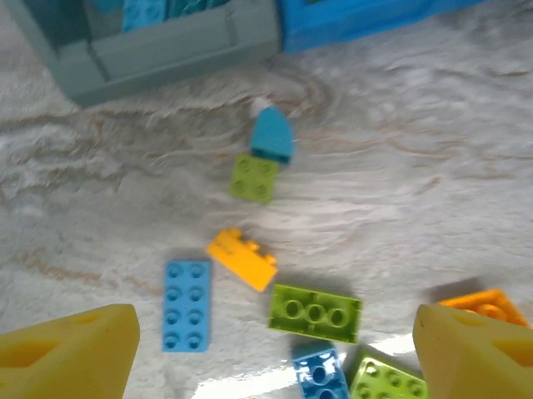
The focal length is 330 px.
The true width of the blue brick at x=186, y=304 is 3 cm.
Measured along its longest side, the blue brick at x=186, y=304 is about 6 cm.
